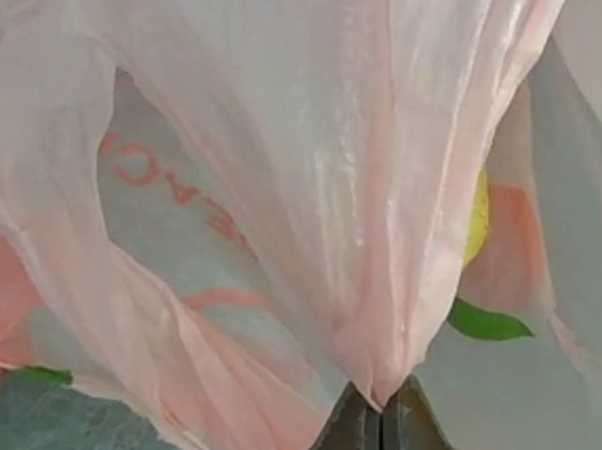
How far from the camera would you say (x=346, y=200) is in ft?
0.437

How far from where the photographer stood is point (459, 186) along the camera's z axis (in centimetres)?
13.3

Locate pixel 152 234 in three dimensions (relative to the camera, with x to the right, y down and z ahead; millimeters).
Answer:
(-53, 4, 305)

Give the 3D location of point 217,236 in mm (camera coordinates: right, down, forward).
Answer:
(-30, 5, 309)

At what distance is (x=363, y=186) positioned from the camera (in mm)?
133

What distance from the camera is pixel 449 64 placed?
13.6cm

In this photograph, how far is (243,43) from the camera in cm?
14.9

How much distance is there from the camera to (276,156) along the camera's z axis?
140 millimetres

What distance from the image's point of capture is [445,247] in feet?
0.429

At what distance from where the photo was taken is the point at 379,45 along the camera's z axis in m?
0.139

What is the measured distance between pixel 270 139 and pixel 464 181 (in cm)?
3.3

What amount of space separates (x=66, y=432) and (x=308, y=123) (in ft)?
0.699

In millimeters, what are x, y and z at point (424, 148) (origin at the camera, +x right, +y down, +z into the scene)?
(20, -12, 132)

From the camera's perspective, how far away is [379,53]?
0.138m
